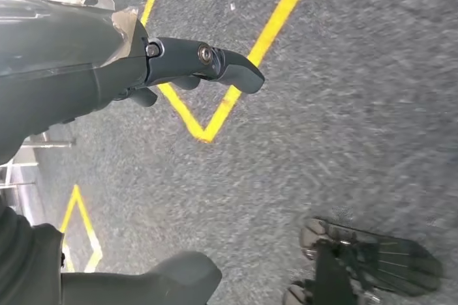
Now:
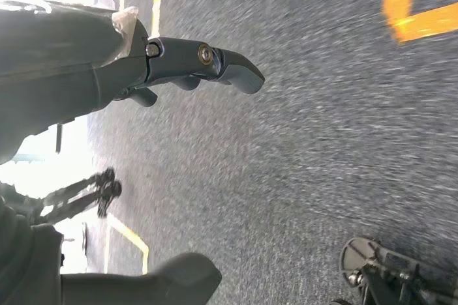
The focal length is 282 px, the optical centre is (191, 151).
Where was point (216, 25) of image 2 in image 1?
[175, 30]
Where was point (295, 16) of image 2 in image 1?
[246, 24]
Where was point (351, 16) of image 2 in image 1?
[293, 26]
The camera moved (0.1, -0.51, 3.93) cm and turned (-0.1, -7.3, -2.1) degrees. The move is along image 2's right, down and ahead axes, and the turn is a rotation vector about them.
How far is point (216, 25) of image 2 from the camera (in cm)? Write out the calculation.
Same point in image 1: (175, 30)
Lens distortion: small
Without the rotation = (175, 30) rotated by (0.1, 7.3, 2.1) degrees = (215, 29)
Parallax in y = 29 - 25 = 4 px, too small to triangulate
Estimated depth ≈ 78.7 cm
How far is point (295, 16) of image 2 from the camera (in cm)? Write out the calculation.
Same point in image 1: (246, 24)
Lens distortion: small
Without the rotation = (246, 24) rotated by (0.1, 7.3, 2.1) degrees = (289, 22)
Parallax in x = 289 - 295 = -6 px, too small to triangulate
Estimated depth ≈ 59.7 cm
